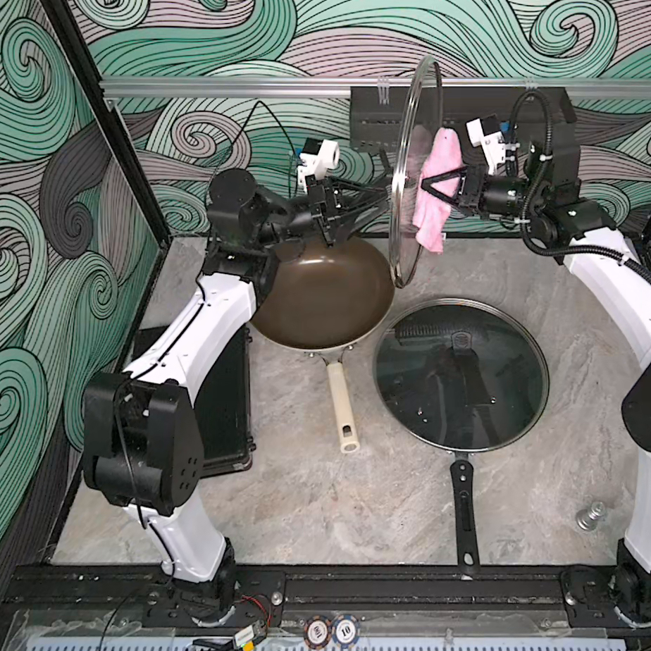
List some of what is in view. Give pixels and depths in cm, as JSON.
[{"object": "large glass pot lid", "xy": [452, 373], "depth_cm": 88.3}, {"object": "small metal knob", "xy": [587, 519], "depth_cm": 80.7}]
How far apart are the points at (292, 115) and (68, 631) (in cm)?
93.0
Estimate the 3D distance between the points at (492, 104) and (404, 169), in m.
0.50
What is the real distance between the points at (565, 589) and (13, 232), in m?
0.98
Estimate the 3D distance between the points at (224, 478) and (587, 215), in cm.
70.4
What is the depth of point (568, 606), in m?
0.74
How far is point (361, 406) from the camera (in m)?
0.95
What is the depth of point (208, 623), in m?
0.72
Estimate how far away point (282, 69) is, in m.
0.95
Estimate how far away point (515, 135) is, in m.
0.75
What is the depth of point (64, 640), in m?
0.72
